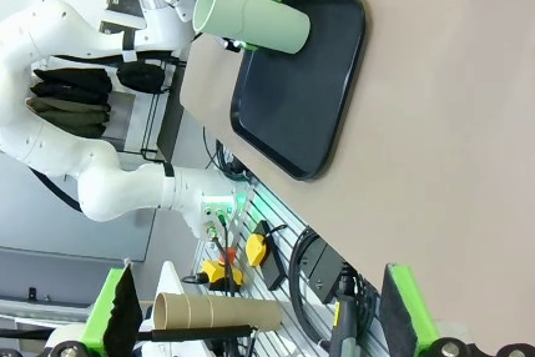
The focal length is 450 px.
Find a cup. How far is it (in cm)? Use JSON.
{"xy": [230, 10], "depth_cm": 59.1}
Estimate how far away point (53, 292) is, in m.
4.64
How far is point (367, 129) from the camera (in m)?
0.52
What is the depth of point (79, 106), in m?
3.98
